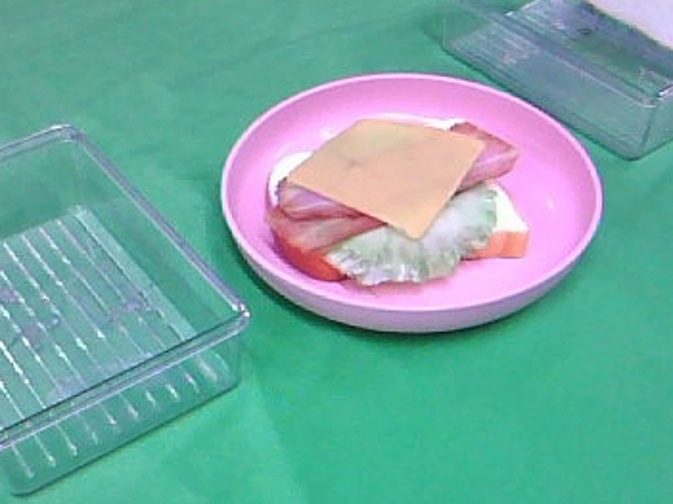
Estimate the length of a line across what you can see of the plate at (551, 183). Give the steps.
Real size ≈ 20.7 cm
Opposite edges: (223, 203), (601, 203)
Apparent size = 601 − 223 = 378 px
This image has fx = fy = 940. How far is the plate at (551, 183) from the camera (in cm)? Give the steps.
Depth = focal length × real size ÷ apparent size = 940 × 20.7 ÷ 378 = 51.5 cm
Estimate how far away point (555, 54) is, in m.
0.60
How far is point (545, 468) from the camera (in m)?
0.44
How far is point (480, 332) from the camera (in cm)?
49.4
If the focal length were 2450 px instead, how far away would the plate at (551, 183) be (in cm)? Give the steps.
Depth = focal length × real size ÷ apparent size = 2450 × 20.7 ÷ 378 = 134.2 cm
